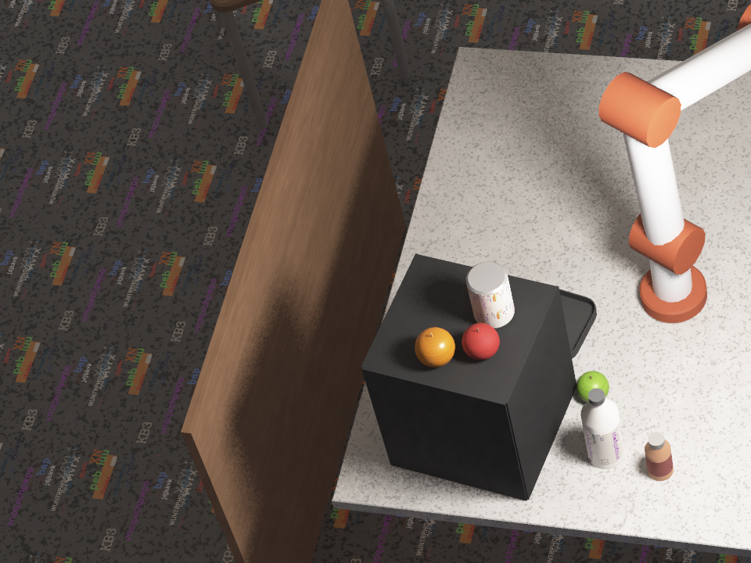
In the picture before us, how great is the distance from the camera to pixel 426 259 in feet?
14.760

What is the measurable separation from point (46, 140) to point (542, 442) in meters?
2.127

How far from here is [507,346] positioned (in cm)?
435.1

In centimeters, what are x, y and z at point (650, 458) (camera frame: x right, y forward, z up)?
(50.2, 445.7, -32.3)

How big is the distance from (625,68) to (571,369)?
0.817 metres

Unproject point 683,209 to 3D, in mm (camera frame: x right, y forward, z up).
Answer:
(615, 4875, 143)

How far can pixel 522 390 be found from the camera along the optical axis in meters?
4.348

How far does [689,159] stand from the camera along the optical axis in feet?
16.235

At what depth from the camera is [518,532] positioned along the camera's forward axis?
5.282m

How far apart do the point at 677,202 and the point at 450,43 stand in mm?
1788

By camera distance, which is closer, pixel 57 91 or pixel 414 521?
pixel 414 521

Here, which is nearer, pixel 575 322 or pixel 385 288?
pixel 575 322

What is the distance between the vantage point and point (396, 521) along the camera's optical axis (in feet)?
17.556

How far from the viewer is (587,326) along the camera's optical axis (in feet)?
15.493

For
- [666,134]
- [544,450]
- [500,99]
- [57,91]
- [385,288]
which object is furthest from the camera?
[57,91]

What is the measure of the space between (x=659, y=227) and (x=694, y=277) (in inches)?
10.04

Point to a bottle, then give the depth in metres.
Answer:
[659, 457], 4.449 metres

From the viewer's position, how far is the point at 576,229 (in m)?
4.891
